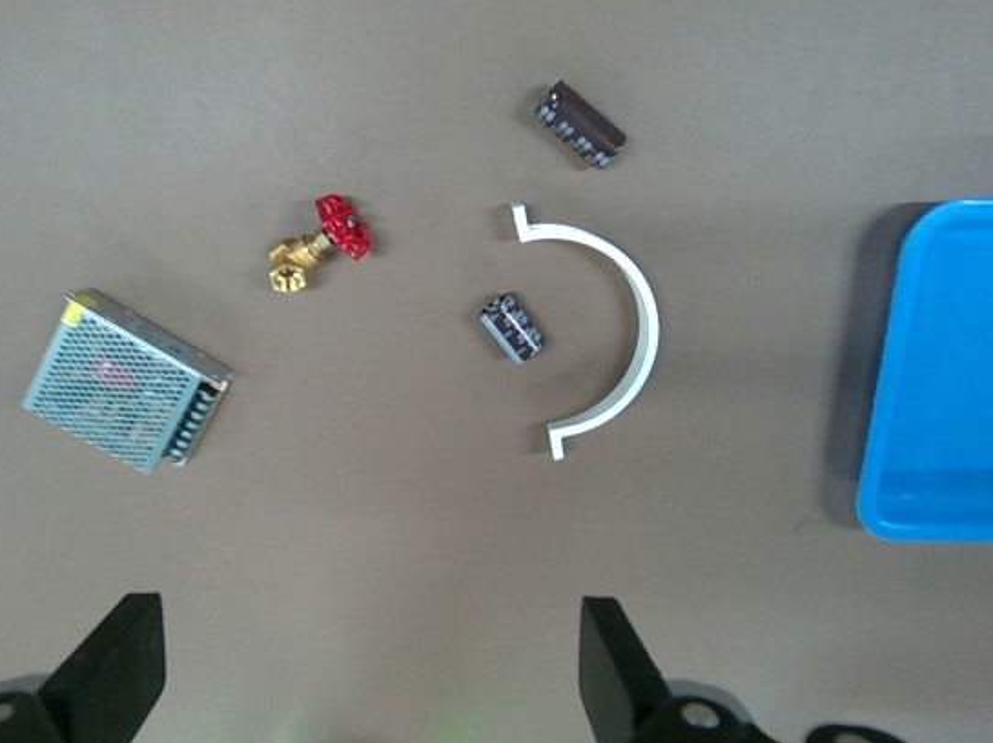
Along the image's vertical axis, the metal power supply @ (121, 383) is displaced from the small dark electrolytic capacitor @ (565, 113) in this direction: down.
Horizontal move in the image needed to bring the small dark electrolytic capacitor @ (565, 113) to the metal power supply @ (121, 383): left.
